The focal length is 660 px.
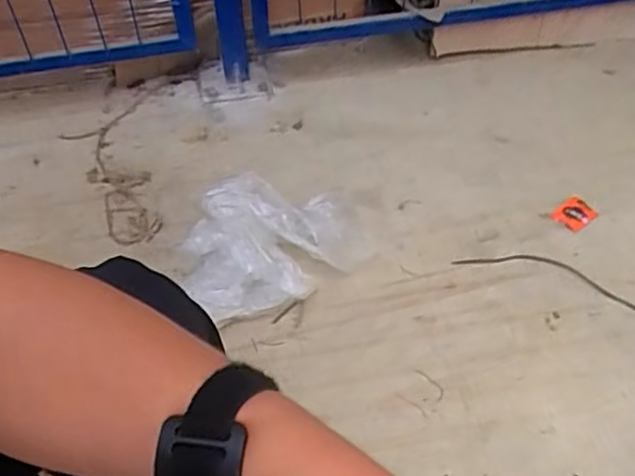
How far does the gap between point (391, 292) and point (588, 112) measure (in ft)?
1.857

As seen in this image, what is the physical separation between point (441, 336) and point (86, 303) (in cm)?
68.9

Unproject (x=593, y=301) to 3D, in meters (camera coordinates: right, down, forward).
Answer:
(0.389, 0.090, 0.958)

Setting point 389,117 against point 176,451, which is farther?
point 389,117

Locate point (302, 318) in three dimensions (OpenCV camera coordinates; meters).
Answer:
(-0.022, 0.115, 0.941)

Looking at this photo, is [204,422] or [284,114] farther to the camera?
[284,114]

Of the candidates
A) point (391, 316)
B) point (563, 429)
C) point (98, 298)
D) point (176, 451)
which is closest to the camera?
point (176, 451)

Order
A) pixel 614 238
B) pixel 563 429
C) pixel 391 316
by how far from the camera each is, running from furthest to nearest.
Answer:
pixel 614 238 > pixel 391 316 > pixel 563 429

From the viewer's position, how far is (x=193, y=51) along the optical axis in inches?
48.91

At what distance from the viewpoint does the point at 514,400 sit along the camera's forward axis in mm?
857

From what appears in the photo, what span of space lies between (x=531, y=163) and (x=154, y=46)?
0.705 metres

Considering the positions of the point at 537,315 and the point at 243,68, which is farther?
the point at 243,68

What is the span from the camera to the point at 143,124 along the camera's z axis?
1.207 metres

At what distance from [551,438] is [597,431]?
2.20 inches

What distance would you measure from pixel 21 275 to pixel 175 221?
0.765 m

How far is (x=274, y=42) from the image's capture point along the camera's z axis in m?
1.321

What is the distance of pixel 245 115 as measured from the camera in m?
1.237

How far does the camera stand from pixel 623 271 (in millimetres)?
1000

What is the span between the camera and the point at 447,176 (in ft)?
3.709

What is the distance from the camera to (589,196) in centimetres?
108.9

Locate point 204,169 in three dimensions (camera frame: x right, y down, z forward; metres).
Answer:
(-0.199, -0.120, 1.140)

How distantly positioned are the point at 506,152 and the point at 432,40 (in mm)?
317

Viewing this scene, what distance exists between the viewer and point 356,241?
99.7 cm
